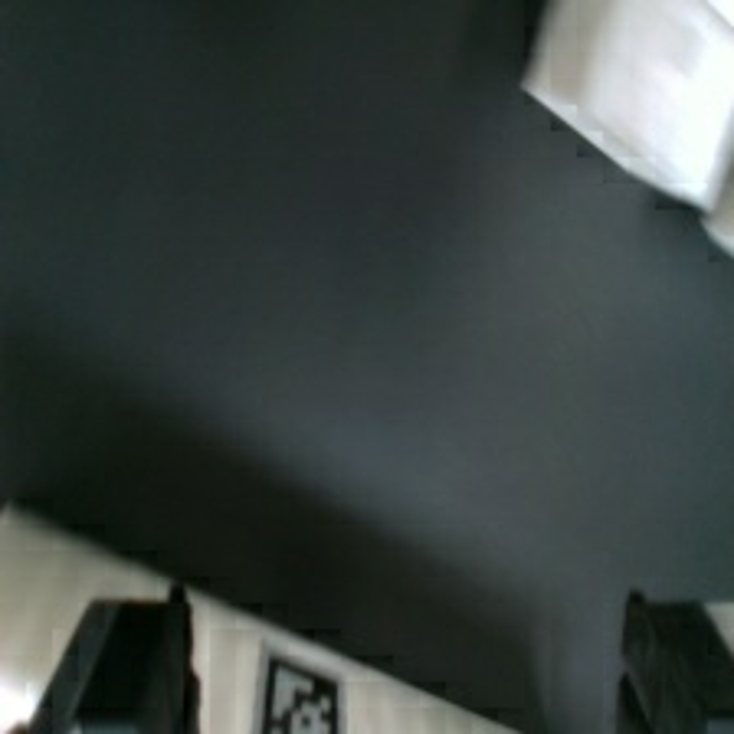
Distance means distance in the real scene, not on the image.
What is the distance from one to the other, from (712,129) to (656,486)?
2.61 inches

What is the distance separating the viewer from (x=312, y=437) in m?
0.139

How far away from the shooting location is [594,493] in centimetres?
15.0

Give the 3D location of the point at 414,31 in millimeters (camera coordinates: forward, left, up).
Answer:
(122, -10, 44)

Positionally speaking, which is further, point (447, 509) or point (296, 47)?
point (447, 509)

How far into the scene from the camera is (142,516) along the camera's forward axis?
139mm

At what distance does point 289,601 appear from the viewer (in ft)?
0.485

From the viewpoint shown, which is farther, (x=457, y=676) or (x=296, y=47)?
(x=457, y=676)

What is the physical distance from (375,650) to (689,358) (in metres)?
0.100

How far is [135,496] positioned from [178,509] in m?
0.011

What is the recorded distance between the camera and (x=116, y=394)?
0.432 ft

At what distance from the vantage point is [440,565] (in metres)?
0.150

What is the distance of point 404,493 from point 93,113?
0.306 ft

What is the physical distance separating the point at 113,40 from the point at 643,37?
11.3cm

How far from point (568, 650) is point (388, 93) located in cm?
10.9

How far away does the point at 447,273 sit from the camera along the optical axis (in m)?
0.133

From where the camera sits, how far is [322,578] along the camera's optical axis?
5.80 inches

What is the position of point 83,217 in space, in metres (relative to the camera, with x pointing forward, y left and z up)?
(0.123, 0.068, 0.019)

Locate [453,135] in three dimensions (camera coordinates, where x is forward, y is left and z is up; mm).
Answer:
(127, -20, 31)

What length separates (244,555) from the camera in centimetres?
14.4

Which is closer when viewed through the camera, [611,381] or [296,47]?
[296,47]
